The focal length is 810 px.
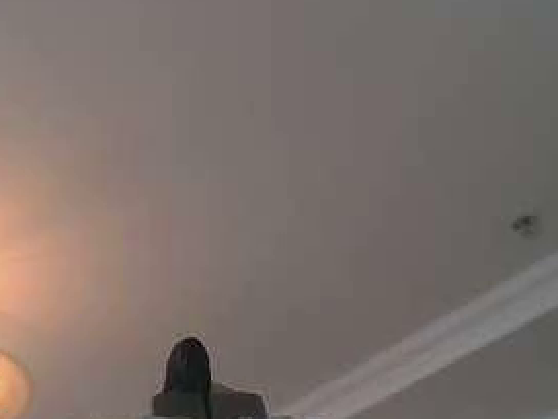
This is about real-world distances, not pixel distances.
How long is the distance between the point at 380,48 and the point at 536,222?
3.225 ft

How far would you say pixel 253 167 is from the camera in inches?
81.90

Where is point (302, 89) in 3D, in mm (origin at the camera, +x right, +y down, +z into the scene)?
(52, -282, 1923)

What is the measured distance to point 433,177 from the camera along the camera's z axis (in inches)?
90.61

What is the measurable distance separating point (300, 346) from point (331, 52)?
1261mm

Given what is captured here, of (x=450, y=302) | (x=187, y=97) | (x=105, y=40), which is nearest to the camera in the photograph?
(x=105, y=40)

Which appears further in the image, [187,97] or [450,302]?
[450,302]

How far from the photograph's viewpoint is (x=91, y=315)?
2.375 meters

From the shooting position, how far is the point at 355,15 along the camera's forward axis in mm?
1802

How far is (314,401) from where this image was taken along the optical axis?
123.36 inches

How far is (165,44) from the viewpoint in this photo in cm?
171.7

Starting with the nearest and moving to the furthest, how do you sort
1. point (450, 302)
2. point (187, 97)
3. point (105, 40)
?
point (105, 40) < point (187, 97) < point (450, 302)

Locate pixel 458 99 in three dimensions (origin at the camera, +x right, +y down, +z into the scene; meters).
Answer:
(0.442, -0.274, 2.095)

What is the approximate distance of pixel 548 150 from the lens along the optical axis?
234.3 centimetres

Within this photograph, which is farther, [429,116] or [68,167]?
[429,116]

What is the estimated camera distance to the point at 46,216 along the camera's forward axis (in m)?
2.005

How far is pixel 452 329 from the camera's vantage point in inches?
115.32

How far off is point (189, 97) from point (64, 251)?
59.8 centimetres

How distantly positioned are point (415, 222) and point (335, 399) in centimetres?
97.4

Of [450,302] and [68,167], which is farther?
[450,302]

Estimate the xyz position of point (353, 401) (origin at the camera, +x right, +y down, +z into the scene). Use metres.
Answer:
(0.274, 0.719, 3.062)

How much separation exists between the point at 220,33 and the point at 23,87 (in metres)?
0.442

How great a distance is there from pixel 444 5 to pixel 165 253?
0.978 metres
